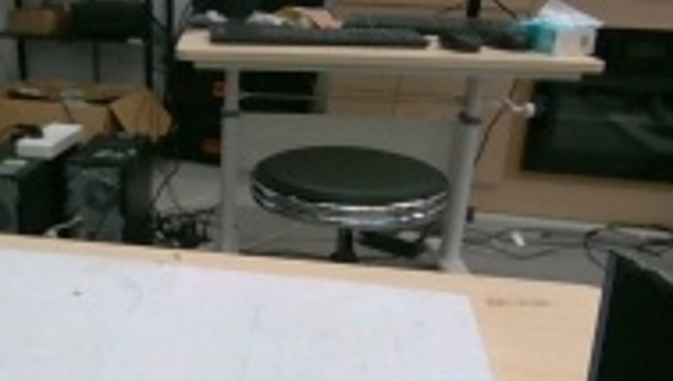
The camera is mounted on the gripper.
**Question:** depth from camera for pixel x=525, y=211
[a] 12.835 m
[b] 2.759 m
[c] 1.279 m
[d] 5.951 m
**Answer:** [b]

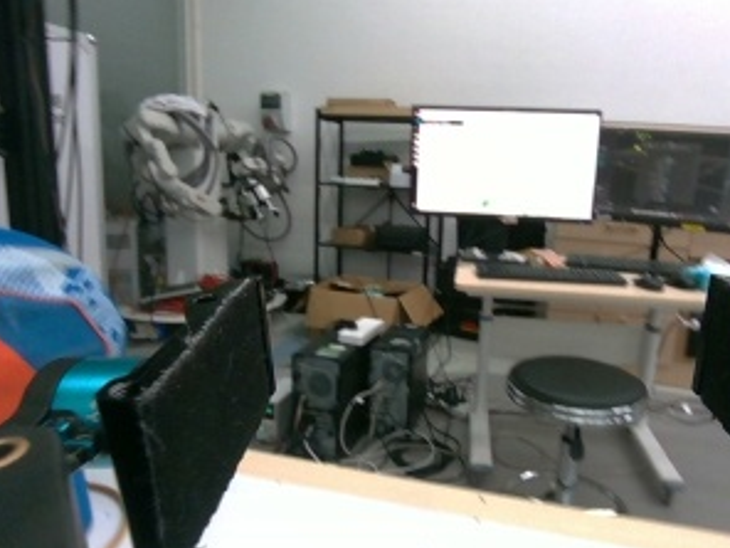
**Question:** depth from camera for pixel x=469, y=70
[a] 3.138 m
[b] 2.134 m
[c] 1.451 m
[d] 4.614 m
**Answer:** [a]

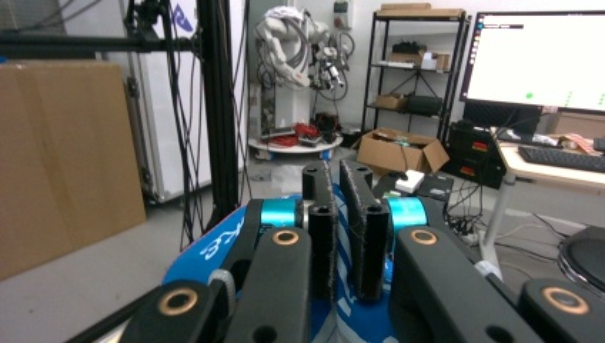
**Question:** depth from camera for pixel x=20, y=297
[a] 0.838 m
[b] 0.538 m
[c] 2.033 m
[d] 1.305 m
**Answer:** [d]

